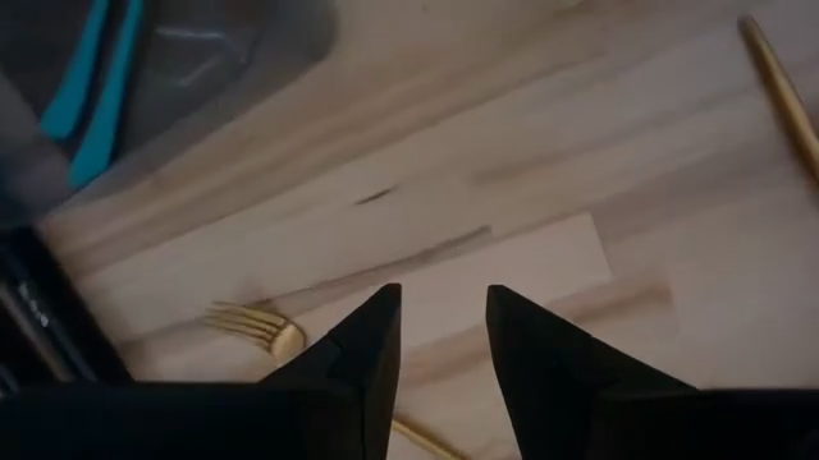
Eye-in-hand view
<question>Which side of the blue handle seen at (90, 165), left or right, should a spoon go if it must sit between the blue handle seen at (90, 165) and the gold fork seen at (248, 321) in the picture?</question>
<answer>Right</answer>
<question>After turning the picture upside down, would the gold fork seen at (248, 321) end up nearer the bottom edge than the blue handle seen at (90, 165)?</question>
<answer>No</answer>
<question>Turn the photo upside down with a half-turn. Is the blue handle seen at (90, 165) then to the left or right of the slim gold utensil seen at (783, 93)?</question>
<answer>Right</answer>
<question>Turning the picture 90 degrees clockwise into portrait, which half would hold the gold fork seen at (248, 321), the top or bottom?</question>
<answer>Top</answer>
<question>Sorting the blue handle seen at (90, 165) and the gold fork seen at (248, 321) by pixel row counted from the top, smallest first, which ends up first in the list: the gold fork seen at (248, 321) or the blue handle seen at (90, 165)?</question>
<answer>The blue handle</answer>
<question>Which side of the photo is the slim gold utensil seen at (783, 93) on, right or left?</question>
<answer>Right</answer>
